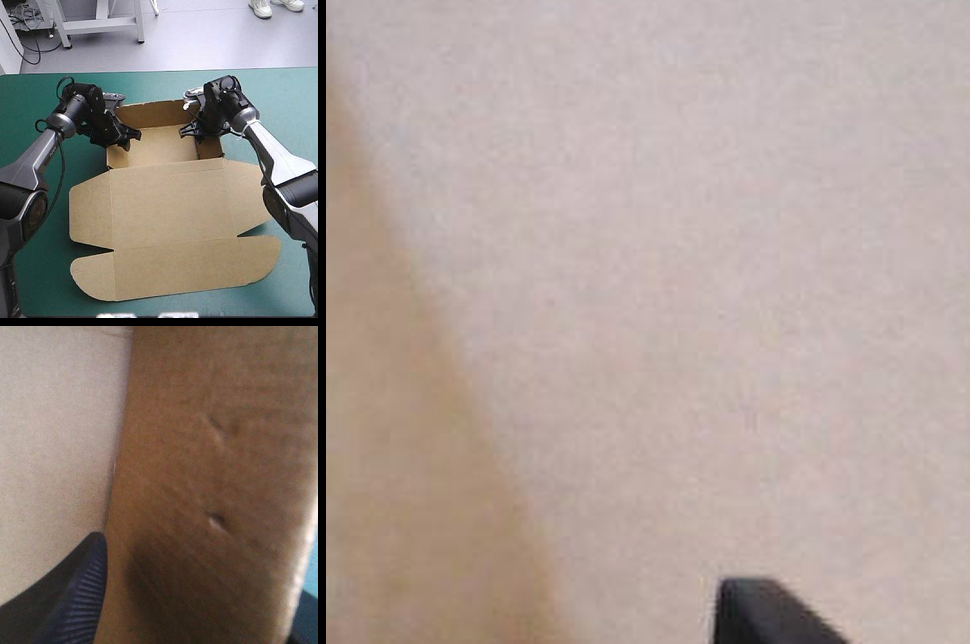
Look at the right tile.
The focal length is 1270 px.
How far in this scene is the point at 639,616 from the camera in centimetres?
18.4

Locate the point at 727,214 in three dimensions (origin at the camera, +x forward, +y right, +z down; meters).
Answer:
(0.175, 0.010, -0.015)

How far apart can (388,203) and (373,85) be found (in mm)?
15

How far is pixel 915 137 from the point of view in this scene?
182 millimetres

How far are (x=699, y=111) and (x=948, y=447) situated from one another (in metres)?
0.063

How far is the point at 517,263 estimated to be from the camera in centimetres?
16.7

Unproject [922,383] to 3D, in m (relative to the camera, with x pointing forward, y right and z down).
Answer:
(0.190, 0.038, 0.009)

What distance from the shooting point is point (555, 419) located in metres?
0.173

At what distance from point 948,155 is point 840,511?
5.2 cm

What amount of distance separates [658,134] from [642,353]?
0.097 feet

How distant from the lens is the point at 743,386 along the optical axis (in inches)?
7.15

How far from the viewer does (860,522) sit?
0.192m

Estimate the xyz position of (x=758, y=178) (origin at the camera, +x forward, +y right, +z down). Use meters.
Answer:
(0.176, 0.014, -0.019)

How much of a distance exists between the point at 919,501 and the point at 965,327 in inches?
1.04

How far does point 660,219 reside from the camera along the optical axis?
173 millimetres

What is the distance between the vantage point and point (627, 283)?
173mm

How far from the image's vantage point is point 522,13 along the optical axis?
16.1cm

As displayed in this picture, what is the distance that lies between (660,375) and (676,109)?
36mm
